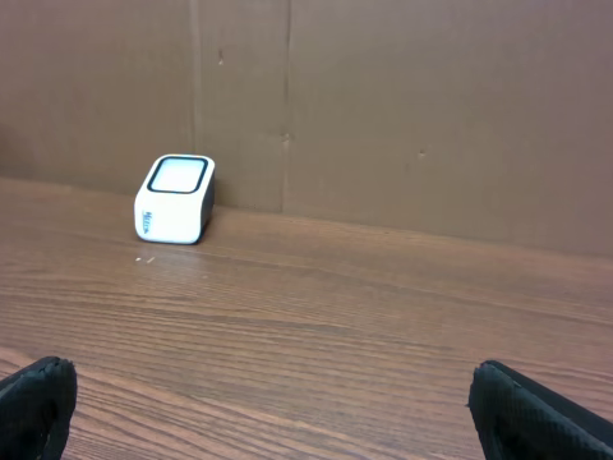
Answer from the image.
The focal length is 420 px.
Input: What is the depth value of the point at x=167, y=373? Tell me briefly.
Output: About 33.5 cm.
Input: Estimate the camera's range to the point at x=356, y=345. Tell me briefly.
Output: Maybe 38.5 cm.
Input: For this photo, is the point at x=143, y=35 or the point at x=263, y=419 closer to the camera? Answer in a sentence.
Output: The point at x=263, y=419 is closest.
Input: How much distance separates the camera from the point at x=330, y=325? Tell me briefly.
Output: Approximately 41.0 cm.
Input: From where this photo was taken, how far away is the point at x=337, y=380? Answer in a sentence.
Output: It's 34.5 cm away.
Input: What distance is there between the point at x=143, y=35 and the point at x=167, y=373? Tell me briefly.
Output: Close to 49.9 cm.
